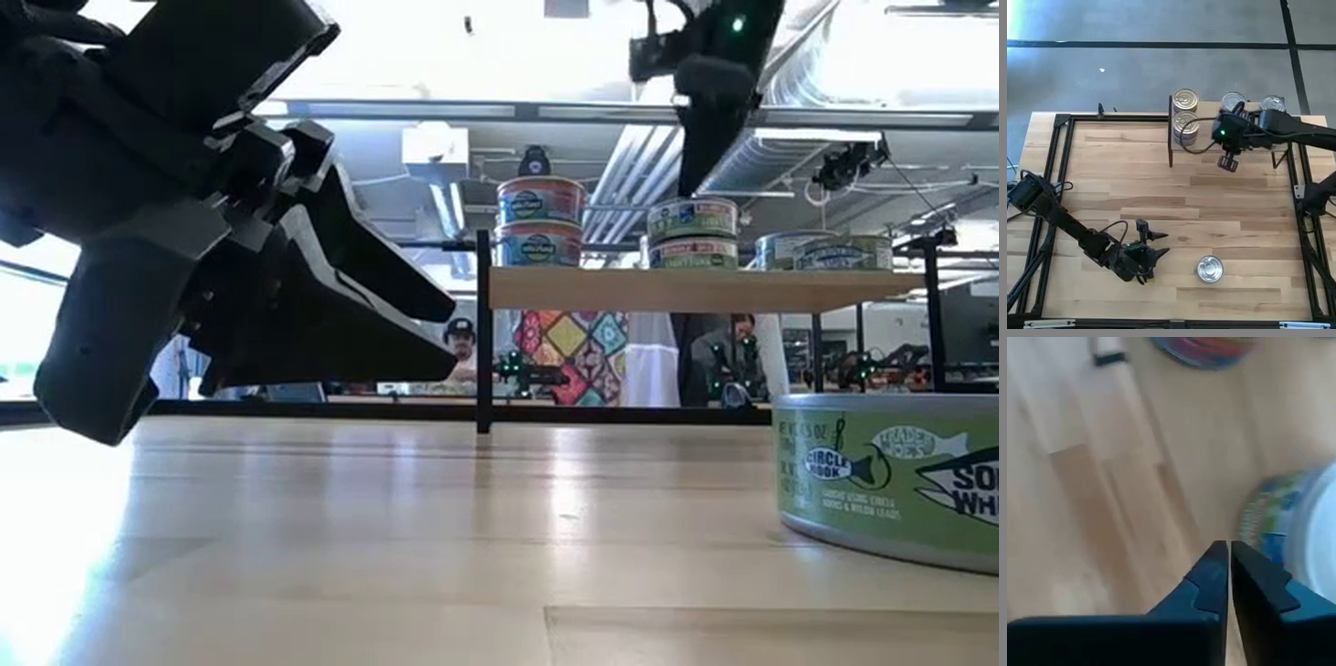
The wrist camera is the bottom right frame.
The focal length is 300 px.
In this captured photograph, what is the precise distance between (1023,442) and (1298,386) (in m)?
0.243

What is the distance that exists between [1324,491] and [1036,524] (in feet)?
0.840

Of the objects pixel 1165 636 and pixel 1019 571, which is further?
pixel 1019 571

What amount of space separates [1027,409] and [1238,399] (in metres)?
0.209

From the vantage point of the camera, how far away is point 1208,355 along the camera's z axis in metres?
0.164

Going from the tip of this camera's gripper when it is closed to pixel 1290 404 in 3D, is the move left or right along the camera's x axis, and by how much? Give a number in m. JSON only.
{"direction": "right", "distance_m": 0.055}

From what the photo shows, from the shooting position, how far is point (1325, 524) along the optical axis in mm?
121

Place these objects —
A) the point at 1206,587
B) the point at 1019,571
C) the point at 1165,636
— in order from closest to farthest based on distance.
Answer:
the point at 1165,636 → the point at 1206,587 → the point at 1019,571

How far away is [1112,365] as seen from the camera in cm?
30.9

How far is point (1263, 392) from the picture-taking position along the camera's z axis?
18.3 cm

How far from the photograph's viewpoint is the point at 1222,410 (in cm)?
17.7

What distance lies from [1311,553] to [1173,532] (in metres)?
0.207

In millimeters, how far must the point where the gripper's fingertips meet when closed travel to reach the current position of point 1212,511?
69

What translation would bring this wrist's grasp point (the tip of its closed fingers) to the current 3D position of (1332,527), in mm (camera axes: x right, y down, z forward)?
(47, -8, 14)

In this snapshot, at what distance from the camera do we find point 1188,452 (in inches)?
6.80

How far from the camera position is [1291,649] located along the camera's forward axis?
0.164ft

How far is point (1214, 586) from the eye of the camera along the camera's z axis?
70mm

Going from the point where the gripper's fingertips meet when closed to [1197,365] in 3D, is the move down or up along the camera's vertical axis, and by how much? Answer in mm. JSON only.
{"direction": "up", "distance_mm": 98}

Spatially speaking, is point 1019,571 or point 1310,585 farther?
point 1019,571

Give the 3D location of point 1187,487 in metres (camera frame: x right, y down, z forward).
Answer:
(0.010, -0.008, 0.172)

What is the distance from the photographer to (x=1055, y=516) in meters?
0.295

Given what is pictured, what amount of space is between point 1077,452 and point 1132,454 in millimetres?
52

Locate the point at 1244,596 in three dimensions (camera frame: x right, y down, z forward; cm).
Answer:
(2.1, 2.7, 8.2)

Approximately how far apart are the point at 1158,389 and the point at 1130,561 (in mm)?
188

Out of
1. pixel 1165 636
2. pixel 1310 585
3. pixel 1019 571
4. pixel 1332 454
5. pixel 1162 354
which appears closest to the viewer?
pixel 1165 636

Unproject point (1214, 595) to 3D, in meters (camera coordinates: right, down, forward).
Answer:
(0.010, 0.021, 0.065)

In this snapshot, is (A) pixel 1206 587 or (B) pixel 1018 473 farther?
(B) pixel 1018 473
